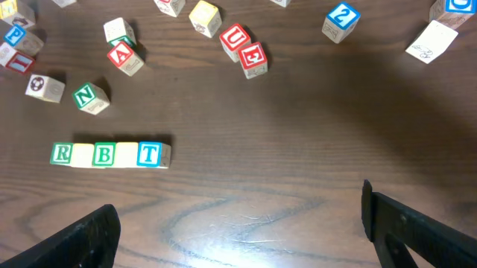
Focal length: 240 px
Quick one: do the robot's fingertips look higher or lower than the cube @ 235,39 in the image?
Lower
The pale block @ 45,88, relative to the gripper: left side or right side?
Left
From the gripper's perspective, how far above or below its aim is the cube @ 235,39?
5.2 cm up
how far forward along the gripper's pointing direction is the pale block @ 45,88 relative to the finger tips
25.6 cm
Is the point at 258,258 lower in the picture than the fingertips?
Yes
